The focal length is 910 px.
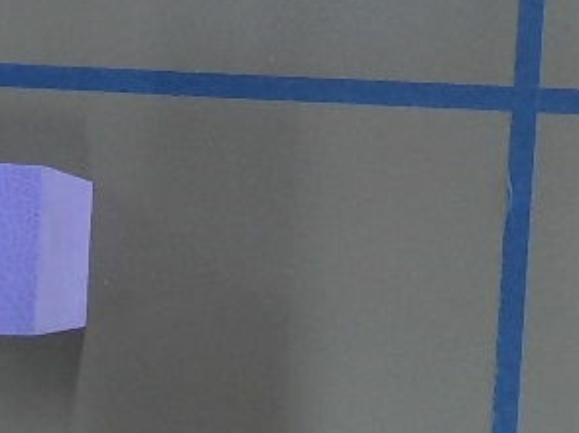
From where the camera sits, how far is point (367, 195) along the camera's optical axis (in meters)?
0.371

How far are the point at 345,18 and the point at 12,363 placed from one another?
19.9 cm

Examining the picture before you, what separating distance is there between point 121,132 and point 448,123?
0.442ft

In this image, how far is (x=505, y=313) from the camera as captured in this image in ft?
1.201

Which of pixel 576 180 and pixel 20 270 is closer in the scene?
pixel 20 270

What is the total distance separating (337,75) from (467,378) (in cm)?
13.4

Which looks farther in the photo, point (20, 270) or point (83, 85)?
point (83, 85)

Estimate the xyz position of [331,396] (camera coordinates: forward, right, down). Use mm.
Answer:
(368, 17, 73)

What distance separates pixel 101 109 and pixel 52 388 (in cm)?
11.9

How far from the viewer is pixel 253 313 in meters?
0.372

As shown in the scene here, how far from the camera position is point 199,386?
14.62 inches

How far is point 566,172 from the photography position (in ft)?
1.205

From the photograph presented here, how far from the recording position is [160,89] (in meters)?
0.378

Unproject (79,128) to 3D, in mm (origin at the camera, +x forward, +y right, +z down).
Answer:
(380, -88, -37)

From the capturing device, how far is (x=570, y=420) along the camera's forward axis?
1.189 ft

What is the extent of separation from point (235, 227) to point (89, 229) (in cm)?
6.1

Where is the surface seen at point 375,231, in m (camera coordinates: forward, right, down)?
(0.370, 0.035, 0.006)

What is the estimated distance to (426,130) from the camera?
1.218 feet

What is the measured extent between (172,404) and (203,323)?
36 mm

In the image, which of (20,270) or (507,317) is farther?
(507,317)

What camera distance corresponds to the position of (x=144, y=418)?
1.221 ft
